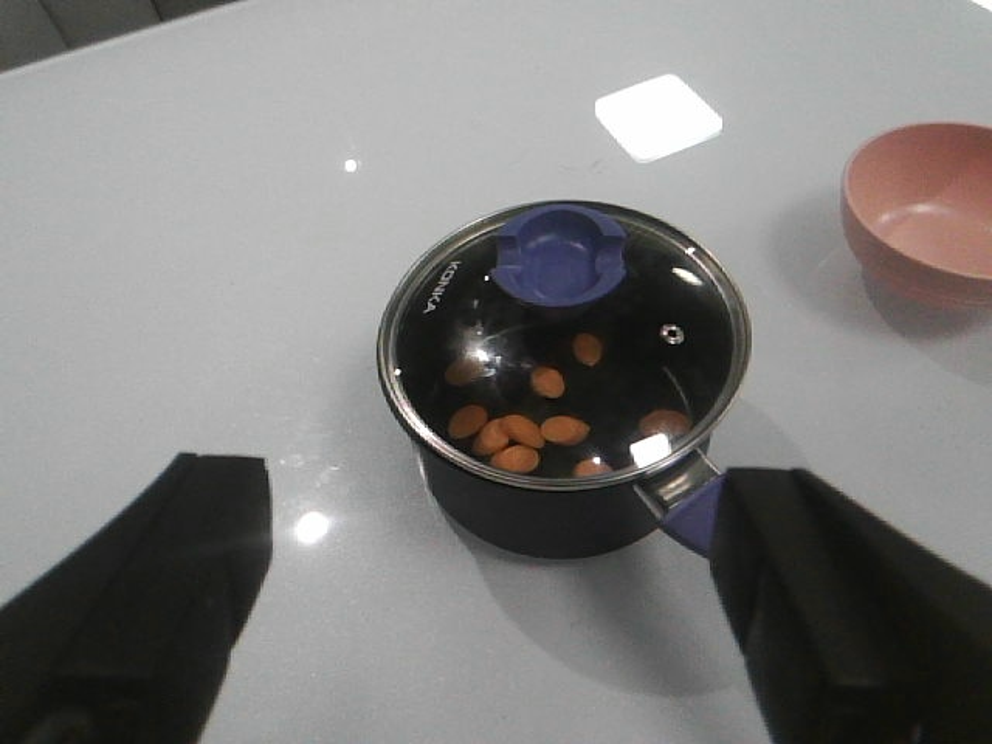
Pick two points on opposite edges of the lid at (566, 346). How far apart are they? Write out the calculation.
Actual size: about 17.1 cm
Edge pixels: (380, 346), (747, 346)
Size in the image = 747 - 380 = 367 px
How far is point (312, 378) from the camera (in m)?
0.471
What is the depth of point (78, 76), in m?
0.719
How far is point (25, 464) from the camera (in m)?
0.447
